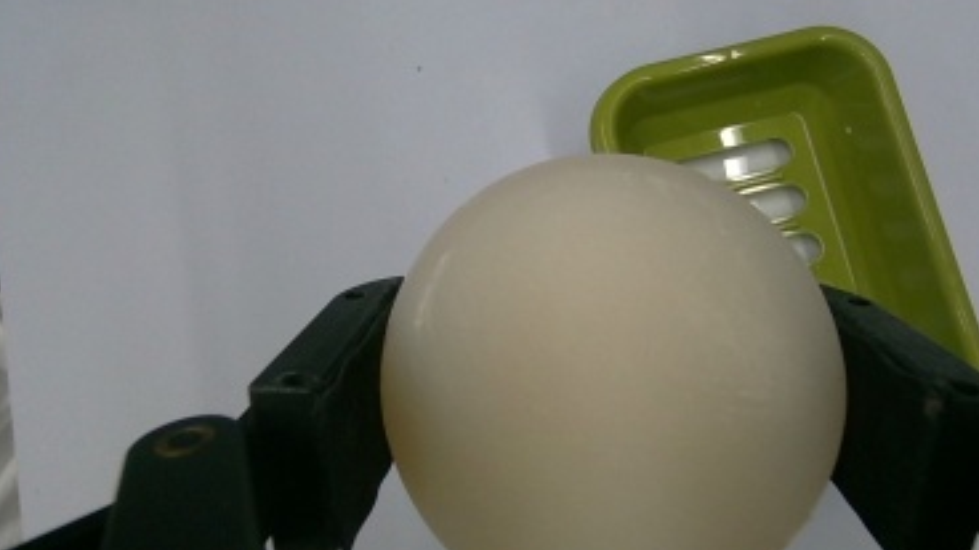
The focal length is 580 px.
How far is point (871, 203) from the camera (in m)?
0.184
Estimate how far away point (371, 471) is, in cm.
7.9
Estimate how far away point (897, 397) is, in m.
0.071
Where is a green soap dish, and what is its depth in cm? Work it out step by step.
Position in the image: (895, 123)
Opposite edges: (796, 235), (890, 72)
Size in pixels = sqrt((890 - 796)^2 + (235 - 72)^2) = 188 px
True size: about 5.6 cm
Distance = focal length * true size / size in pixels = 580 * 5.6 / 188 = 17.3 cm
